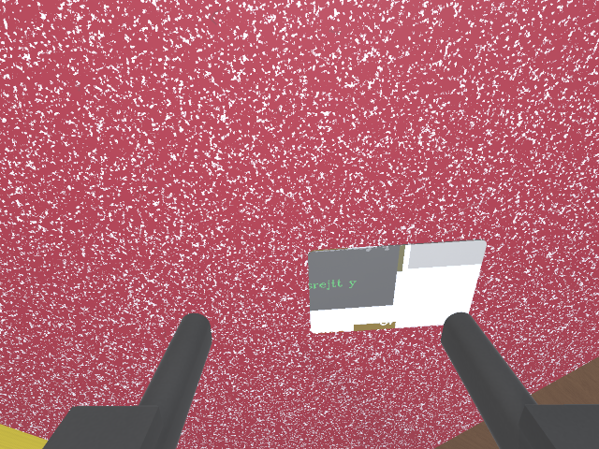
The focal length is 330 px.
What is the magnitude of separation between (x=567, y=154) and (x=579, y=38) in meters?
0.045

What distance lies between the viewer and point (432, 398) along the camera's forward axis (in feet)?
0.708

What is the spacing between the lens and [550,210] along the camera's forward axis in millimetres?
153

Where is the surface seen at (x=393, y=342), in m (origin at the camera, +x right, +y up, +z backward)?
(0.054, -0.068, -0.189)

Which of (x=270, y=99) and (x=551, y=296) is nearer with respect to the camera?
(x=270, y=99)

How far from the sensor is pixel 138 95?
0.121 metres

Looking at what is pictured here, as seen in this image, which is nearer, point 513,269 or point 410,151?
point 410,151

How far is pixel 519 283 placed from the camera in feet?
0.568

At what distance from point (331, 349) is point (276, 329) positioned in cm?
3.5

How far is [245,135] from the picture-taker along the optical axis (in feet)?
0.425

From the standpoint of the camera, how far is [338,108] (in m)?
0.127

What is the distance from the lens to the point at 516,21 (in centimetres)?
11.6

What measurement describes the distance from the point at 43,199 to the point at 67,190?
0.039ft

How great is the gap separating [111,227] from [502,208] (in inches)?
6.88

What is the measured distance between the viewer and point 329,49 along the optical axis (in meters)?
0.117

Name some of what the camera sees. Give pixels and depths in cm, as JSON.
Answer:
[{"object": "card", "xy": [392, 284], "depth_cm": 16.8}]

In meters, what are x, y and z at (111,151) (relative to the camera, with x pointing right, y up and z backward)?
(-0.073, 0.029, -0.130)

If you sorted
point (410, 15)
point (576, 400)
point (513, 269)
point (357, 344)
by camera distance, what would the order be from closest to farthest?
point (410, 15) < point (513, 269) < point (357, 344) < point (576, 400)
